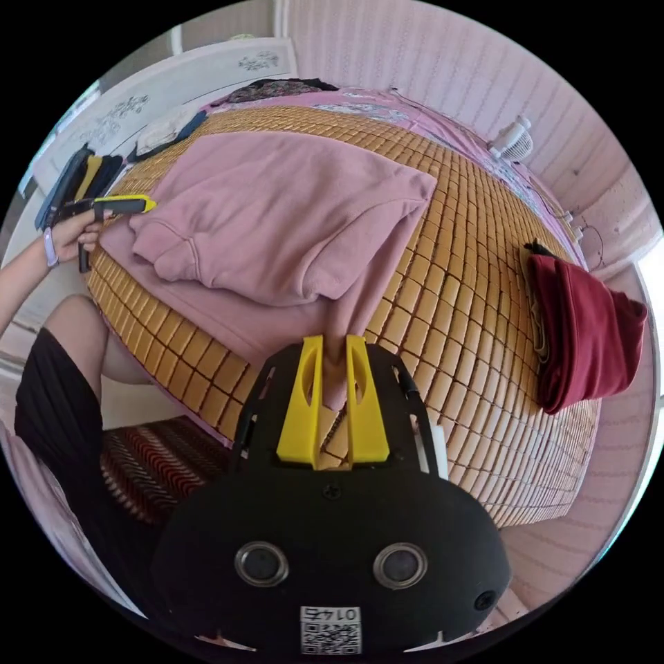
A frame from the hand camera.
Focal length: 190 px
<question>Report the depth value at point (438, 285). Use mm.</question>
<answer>Approximately 232 mm</answer>
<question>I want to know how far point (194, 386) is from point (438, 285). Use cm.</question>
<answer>Approximately 32.4 cm</answer>
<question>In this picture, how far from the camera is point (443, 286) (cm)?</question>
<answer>Approximately 23.6 cm</answer>
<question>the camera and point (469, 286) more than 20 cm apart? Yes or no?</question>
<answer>Yes</answer>
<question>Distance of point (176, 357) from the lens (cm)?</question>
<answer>Approximately 18.2 cm</answer>
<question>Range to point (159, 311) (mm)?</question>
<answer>Approximately 193 mm</answer>
